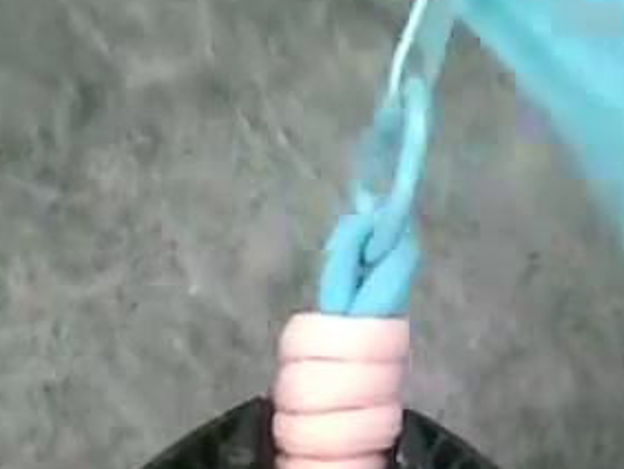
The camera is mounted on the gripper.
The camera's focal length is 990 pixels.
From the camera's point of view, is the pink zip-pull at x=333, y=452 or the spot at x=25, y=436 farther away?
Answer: spot at x=25, y=436
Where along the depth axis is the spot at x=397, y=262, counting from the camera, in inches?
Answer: 5.1
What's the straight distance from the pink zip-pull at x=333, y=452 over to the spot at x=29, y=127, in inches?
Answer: 6.2
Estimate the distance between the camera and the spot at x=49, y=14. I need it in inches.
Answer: 9.9
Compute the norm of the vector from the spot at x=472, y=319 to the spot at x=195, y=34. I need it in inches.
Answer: 4.1
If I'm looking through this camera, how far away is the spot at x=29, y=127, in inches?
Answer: 10.0
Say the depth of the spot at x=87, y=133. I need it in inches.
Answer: 10.0
